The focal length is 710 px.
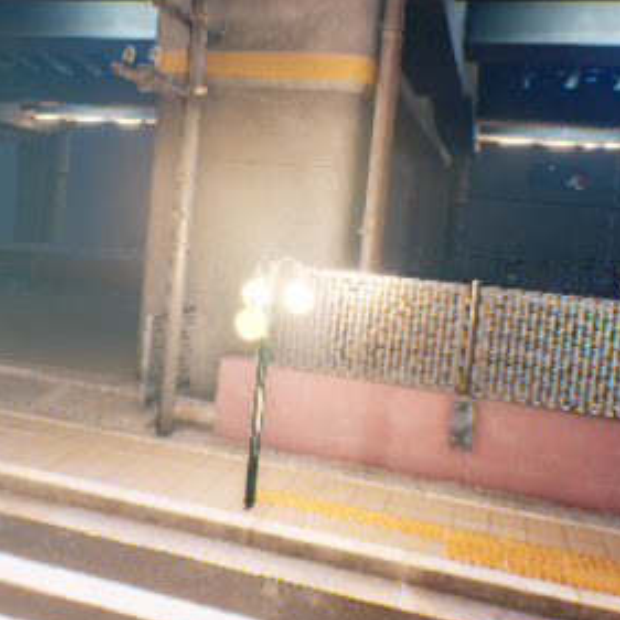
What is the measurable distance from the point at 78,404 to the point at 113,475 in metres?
2.27

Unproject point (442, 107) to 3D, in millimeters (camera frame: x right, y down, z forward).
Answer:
(4886, -7633, 26084)

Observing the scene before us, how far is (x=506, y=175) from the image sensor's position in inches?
1926

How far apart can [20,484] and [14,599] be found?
195cm

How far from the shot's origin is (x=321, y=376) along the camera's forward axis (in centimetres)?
841

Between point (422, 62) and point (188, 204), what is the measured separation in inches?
429

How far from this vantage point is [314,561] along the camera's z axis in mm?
6376

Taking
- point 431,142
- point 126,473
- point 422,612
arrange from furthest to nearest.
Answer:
point 431,142
point 126,473
point 422,612

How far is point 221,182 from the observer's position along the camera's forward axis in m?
10.1

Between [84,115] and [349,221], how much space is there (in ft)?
111

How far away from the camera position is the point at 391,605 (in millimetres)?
5843

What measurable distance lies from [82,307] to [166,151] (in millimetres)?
8391

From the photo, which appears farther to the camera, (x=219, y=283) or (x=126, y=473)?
(x=219, y=283)

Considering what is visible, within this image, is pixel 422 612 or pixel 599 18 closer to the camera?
pixel 422 612

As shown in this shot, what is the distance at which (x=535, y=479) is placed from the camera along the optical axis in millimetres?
7921

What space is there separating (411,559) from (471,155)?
1250 inches

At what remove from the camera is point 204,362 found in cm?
1040

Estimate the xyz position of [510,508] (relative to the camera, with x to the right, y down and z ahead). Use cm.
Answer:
(208, 204, 765)

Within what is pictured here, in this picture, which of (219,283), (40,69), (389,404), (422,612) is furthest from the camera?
(40,69)

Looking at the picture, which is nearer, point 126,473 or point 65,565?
point 65,565

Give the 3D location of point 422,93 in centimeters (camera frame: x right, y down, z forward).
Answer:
(334, -655, 2098)

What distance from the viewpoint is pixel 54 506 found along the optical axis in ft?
22.7

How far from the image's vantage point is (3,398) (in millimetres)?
9386
